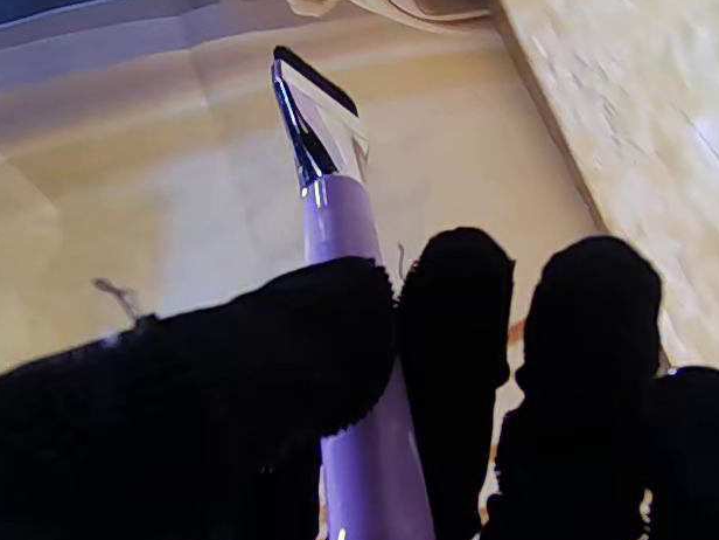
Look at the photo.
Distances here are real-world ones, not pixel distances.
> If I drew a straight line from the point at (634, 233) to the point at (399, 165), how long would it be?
185 mm
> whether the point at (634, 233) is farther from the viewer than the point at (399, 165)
no
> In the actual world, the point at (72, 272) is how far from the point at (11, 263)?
50 mm
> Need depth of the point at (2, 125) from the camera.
530 mm
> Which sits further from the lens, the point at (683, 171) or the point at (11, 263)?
the point at (11, 263)
